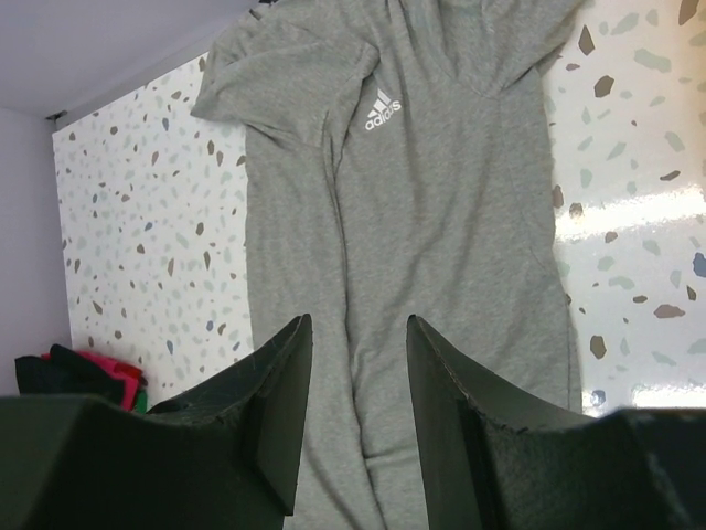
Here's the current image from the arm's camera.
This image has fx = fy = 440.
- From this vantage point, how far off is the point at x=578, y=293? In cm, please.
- 39 centimeters.
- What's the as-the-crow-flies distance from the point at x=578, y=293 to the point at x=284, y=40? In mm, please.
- 426 millimeters.
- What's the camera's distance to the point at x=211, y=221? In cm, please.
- 59 centimeters.
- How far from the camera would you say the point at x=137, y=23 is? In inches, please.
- 23 inches.
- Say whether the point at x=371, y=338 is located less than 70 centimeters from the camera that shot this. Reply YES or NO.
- YES.
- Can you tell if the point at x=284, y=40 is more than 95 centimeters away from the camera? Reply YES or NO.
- NO.
